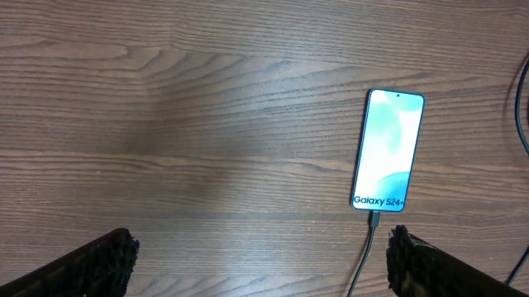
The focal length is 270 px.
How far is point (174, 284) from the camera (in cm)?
34.9
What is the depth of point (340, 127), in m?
0.342
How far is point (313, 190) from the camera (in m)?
0.351
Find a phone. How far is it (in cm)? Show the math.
Position in the image: (395, 107)
Edge pixels: (377, 209), (397, 91)
Apparent size = √((397 - 377)² + (209 - 91)²) = 120 px
True size ≈ 15.4 cm
Depth = focal length × true size / apparent size = 270 × 15.4 / 120 = 34.6 cm
